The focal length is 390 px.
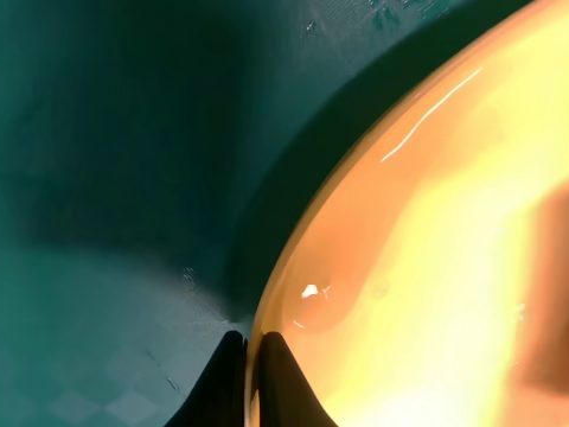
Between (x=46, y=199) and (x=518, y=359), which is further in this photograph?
(x=518, y=359)

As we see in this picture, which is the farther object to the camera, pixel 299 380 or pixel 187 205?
pixel 187 205

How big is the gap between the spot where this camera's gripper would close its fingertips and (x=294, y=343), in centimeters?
1.6

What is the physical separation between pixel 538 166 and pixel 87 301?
11.7 centimetres

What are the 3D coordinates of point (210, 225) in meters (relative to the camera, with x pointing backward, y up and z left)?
(-0.093, -0.003, 0.018)

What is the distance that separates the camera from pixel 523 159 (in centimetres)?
9.5

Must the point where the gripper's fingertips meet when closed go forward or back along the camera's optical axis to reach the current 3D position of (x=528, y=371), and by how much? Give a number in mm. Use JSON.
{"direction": "forward", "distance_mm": 29}

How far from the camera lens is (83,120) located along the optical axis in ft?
0.257

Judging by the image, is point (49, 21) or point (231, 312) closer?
point (49, 21)

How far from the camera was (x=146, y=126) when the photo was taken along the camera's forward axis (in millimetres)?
81

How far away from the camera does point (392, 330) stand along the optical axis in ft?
0.360

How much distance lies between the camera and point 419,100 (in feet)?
0.279

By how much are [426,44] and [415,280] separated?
0.189 feet

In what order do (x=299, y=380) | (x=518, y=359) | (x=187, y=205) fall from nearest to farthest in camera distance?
(x=299, y=380)
(x=187, y=205)
(x=518, y=359)

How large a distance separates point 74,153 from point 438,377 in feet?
0.388

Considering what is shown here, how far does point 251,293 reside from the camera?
4.00 inches

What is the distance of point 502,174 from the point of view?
9.5cm

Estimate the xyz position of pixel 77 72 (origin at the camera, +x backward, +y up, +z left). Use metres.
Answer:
(-0.075, 0.029, 0.042)

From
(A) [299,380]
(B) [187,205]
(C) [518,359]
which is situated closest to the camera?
(A) [299,380]

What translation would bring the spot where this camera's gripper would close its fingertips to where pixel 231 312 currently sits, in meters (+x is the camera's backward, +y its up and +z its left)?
(-0.009, 0.007, 0.005)

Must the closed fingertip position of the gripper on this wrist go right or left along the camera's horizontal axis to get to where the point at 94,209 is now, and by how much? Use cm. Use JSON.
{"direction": "left", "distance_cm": 3.6}

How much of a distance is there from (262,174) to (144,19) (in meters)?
0.040

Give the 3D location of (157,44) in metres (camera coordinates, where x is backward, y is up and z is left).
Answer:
(-0.075, 0.034, 0.026)

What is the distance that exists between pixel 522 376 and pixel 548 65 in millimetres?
92

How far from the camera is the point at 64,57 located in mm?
73

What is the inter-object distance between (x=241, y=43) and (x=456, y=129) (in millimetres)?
51

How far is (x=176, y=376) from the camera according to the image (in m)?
0.111
